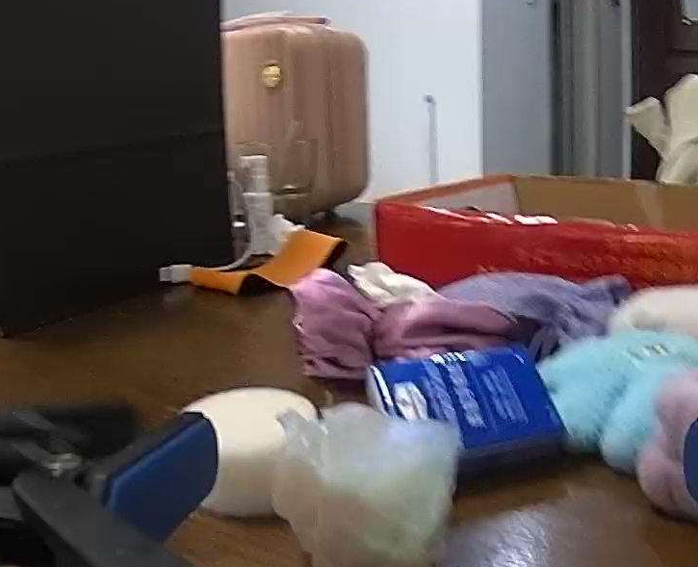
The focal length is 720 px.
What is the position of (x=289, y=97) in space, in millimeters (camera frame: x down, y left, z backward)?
(-211, 71, -803)

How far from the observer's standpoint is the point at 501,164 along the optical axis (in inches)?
127.11

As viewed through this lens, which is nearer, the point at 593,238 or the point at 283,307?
the point at 593,238

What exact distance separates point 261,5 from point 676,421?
369.1 centimetres

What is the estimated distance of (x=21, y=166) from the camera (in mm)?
506

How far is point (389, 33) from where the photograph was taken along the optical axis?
124.52 inches

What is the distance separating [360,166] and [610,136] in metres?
4.00

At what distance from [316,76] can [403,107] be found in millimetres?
2474

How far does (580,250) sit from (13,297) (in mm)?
415

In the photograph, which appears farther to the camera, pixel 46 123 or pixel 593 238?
pixel 46 123

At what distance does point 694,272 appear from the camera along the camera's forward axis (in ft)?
1.29

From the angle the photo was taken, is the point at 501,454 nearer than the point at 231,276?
Yes

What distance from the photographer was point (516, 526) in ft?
0.85

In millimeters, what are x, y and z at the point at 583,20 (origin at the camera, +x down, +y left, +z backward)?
(-1576, -1374, -3917)

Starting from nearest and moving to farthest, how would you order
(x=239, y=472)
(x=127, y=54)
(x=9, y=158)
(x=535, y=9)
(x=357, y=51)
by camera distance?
(x=239, y=472) < (x=9, y=158) < (x=127, y=54) < (x=357, y=51) < (x=535, y=9)

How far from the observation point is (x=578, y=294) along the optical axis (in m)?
0.41

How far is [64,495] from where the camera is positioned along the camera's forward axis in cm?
8.5

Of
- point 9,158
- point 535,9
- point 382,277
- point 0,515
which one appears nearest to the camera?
point 0,515

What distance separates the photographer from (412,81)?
124.28 inches

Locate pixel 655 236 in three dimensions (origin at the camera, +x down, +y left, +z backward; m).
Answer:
(-0.028, -0.184, -0.406)

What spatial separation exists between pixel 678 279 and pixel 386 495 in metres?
0.27

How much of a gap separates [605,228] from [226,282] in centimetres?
30.6

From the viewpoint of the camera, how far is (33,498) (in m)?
0.08
